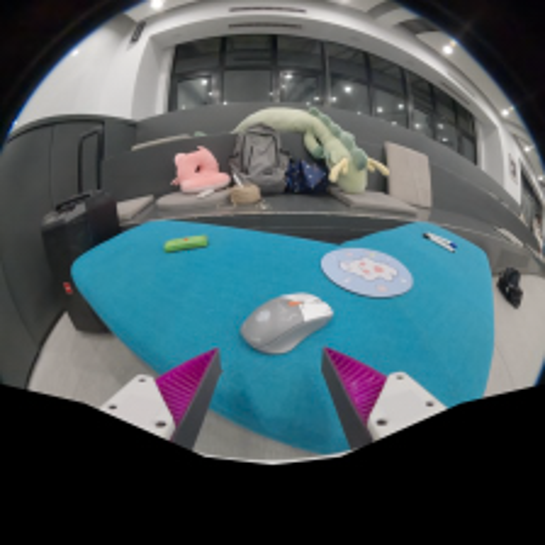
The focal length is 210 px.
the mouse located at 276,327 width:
6.0 centimetres
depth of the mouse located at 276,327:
23.8 centimetres
